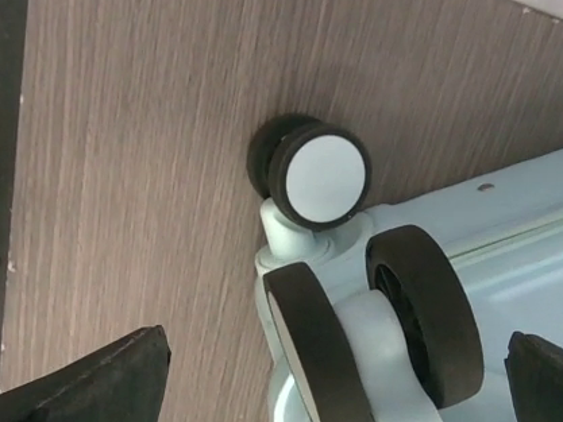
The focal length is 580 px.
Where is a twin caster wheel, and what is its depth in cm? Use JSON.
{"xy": [327, 332], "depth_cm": 16.0}
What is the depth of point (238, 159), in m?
0.327
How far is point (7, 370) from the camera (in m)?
0.334
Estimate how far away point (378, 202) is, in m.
0.368
